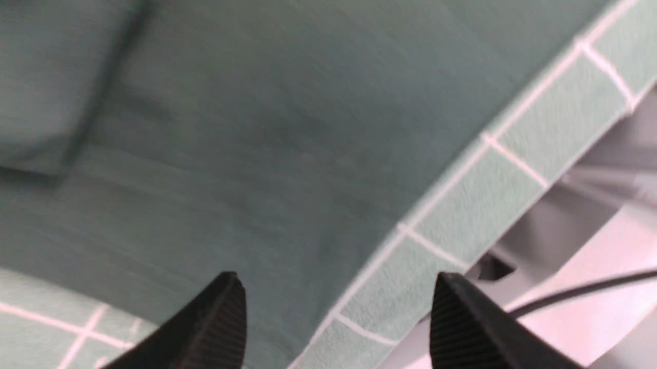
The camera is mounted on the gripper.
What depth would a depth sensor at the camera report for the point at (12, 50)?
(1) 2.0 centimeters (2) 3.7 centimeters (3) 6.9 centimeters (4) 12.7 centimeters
4
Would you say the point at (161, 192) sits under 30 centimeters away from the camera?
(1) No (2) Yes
2
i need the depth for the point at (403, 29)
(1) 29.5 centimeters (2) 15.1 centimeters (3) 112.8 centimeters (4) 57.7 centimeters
2
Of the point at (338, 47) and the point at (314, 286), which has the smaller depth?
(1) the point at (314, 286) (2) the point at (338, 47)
2
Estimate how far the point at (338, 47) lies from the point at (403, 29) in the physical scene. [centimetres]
2.2 centimeters
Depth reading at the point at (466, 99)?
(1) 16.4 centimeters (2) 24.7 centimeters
1
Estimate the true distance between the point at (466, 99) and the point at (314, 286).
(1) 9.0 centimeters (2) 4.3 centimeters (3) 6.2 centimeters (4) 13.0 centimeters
1
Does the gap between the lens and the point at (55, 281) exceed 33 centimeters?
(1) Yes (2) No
2
